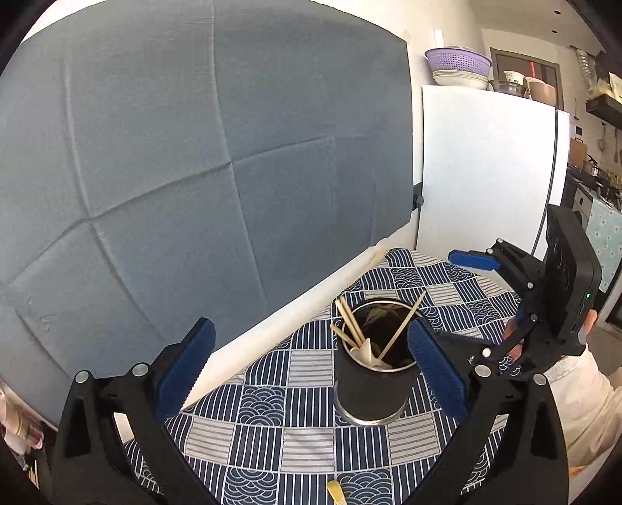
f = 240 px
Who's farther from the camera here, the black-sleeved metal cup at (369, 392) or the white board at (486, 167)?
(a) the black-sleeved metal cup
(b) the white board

b

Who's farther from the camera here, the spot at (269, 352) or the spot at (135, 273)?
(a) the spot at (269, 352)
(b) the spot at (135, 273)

a

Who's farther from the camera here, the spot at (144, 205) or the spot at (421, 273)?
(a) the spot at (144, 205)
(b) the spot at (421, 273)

b

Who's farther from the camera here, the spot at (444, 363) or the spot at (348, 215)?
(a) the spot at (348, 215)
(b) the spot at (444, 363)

a

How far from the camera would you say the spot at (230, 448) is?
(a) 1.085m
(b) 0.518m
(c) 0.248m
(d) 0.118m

c

